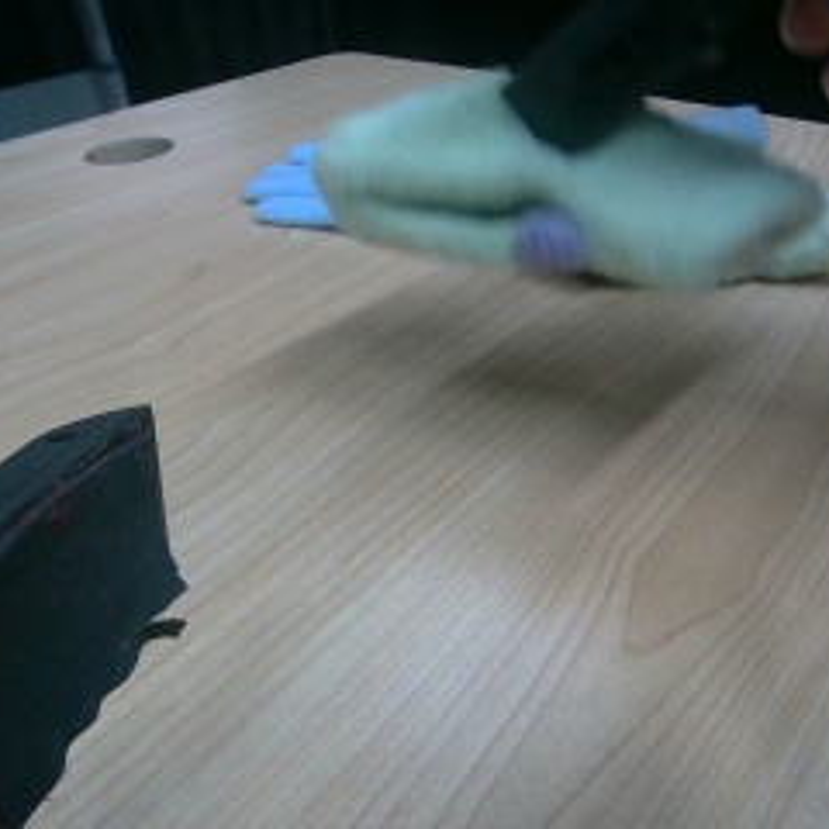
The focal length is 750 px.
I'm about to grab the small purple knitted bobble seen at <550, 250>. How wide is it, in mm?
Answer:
16 mm
